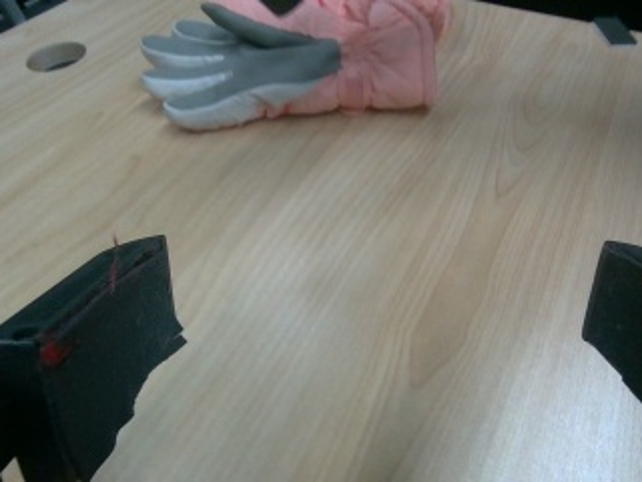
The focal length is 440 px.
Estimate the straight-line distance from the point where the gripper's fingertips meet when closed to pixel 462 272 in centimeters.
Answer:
12.5

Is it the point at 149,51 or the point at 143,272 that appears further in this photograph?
the point at 149,51

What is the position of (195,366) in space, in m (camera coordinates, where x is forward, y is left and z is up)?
(0.201, 0.057, -0.057)

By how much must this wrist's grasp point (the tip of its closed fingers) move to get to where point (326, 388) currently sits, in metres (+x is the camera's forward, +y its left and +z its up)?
(0.077, 0.012, -0.057)

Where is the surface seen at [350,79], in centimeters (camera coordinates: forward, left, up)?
(28.7, -2.0, 10.7)

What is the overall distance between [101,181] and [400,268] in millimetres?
198

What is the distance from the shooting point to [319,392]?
0.622 feet

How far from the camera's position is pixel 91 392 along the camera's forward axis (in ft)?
0.217

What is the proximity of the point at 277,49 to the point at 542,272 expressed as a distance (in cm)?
22.2

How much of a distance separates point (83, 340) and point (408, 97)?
26.7 cm

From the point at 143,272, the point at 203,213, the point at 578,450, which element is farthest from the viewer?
the point at 203,213

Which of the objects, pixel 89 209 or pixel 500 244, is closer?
pixel 500 244

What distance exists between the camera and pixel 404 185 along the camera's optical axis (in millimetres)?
264

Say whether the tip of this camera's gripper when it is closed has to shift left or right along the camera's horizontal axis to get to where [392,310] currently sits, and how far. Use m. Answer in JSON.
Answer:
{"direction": "right", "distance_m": 0.021}

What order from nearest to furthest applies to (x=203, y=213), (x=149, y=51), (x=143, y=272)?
(x=143, y=272) → (x=203, y=213) → (x=149, y=51)

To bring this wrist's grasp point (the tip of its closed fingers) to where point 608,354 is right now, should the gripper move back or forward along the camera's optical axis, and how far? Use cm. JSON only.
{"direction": "back", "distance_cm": 3.0}

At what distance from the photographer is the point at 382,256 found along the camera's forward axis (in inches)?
9.16

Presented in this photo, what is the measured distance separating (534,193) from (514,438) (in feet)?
0.473

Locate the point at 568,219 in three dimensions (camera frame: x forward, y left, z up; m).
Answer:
(0.240, -0.140, 0.012)

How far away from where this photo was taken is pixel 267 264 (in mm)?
235

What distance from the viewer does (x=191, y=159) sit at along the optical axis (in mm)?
292

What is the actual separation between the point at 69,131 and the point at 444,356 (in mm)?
299

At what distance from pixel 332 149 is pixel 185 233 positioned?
0.109 meters

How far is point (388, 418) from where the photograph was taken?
18.0 centimetres

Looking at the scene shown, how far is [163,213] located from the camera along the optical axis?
10.36 inches

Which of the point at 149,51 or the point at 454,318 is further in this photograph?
the point at 149,51

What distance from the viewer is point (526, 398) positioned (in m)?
0.181
